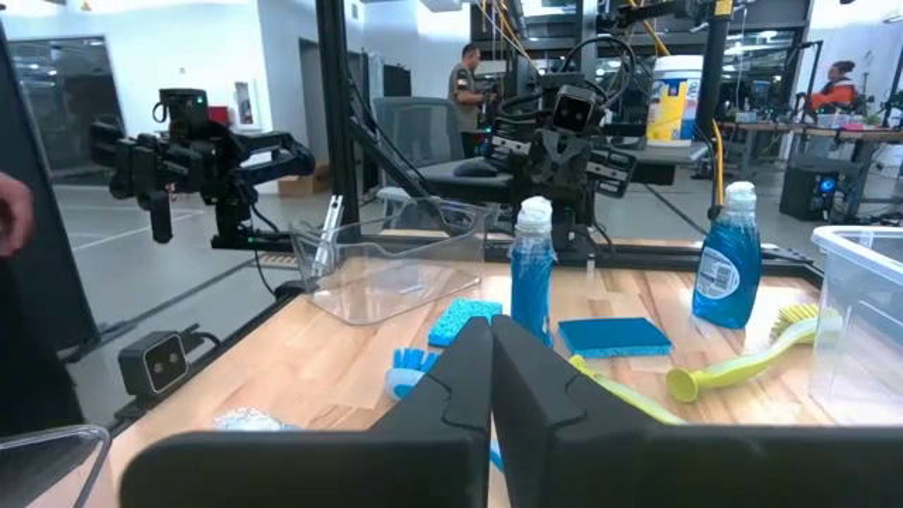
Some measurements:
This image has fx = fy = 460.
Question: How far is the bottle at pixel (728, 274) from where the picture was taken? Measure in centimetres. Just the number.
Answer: 52.1

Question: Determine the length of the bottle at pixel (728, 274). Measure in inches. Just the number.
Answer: 6.6

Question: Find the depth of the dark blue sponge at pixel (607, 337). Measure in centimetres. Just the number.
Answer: 49.4

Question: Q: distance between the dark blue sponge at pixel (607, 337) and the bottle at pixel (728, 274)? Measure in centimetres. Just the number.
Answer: 16.7

